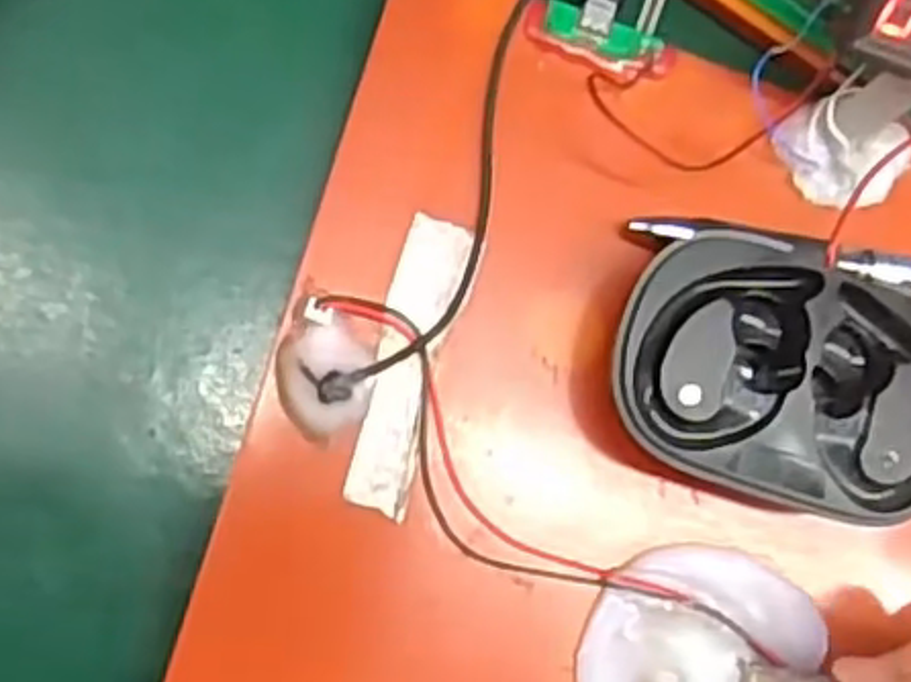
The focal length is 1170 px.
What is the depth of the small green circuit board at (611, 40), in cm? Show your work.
Opposite edges: (541, 18), (658, 53)
Real size ≈ 3.2 cm
Size in pixels = √((658 - 541)² + (53 - 18)²) = 122 px
Distance from the camera = focal length × real size / size in pixels = 1170 × 3.2 / 122 = 30.7 cm
